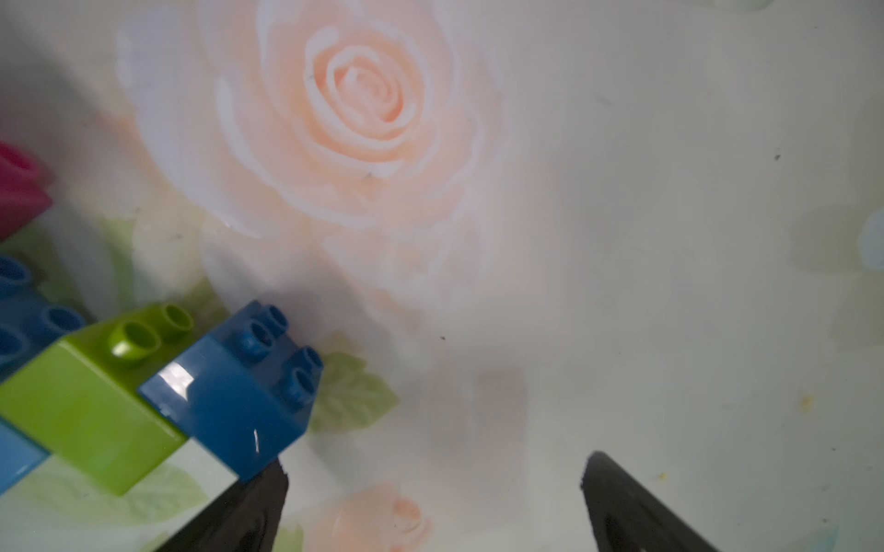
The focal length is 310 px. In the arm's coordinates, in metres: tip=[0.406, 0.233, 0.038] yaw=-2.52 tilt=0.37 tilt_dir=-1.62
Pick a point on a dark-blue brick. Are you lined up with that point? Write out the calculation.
Dark-blue brick: at (229, 396)
Spot straight below the gripper: (419, 412)
Gap right in the image ≈ -0.051 m
Gap up in the image ≈ 0.029 m
Image right, in the arm's axes = (cos(yaw), sin(yaw)) = (cos(-2.52), sin(-2.52)) = (-0.813, -0.582)
Image up, in the arm's axes = (-sin(yaw), cos(yaw)) = (0.582, -0.813)
Move = gap right × image right + gap up × image up = -0.051 × (-0.813, -0.582) + 0.029 × (0.582, -0.813) = (0.058, 0.006) m
Goal = tip + move = (0.406, 0.233) + (0.058, 0.006) = (0.464, 0.239) m
Distance to move = √(0.058² + 0.006²) = 0.058 m
Lined up (within 0.02 m)? 0.058 ≥ 0.02, so no
